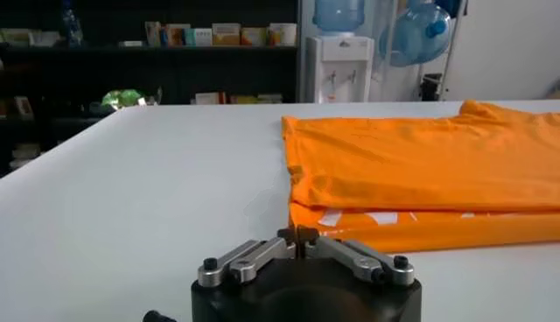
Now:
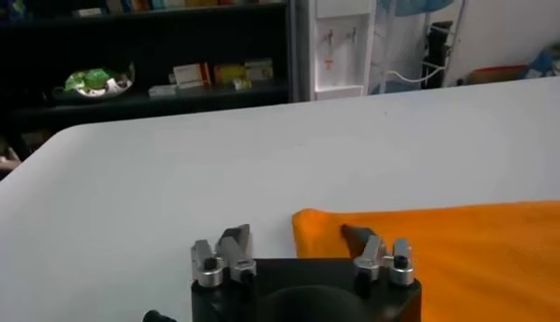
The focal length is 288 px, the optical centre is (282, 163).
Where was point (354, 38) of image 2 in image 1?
[354, 80]
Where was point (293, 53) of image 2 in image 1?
[301, 90]
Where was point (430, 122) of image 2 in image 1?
[387, 117]
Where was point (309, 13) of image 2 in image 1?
[316, 56]
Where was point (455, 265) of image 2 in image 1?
[375, 169]
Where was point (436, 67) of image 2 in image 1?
hidden
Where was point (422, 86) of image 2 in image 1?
hidden
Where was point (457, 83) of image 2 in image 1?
hidden
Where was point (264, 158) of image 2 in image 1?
[267, 126]
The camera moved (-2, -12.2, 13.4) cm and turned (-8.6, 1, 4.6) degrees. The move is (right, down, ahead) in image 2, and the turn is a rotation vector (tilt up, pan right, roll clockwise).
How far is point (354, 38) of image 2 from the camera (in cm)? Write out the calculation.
Match in image 1: (354, 80)
Lens distortion: small
With the camera's turn undone = (354, 80) rotated by (8.6, -1, -4.6) degrees = (344, 25)
Shift in y = 25 - 38 = -13 px
Pixels from centre = 25 - 163 = -138 px
Depth = (focal length * move down - pixels from centre * move ahead) / shift = (288 * (-12.2) - (-138) * 13.4) / (-13) = (-3513.6 - (-1849.2)) / (-13) = -1664.4 / (-13) = 128.0 cm
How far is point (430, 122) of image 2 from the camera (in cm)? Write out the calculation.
Match in image 1: (387, 117)
Lens distortion: small
With the camera's turn undone = (387, 117) rotated by (8.6, -1, -4.6) degrees = (379, 63)
Shift in y = 63 - 122 = -59 px
Pixels from centre = 63 - 163 = -100 px
Depth = (focal length * move down - pixels from centre * move ahead) / shift = (288 * (-12.2) - (-100) * 13.4) / (-59) = (-3513.6 - (-1340)) / (-59) = -2173.6 / (-59) = 36.8 cm
